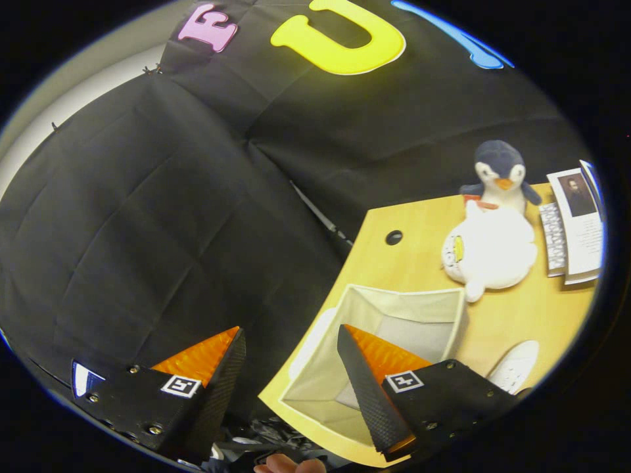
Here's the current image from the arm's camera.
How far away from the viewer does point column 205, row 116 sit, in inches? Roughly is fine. 31 inches
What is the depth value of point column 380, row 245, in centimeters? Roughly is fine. 65 centimeters
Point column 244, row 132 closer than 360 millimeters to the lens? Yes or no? no
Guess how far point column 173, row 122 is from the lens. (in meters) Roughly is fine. 0.71 meters
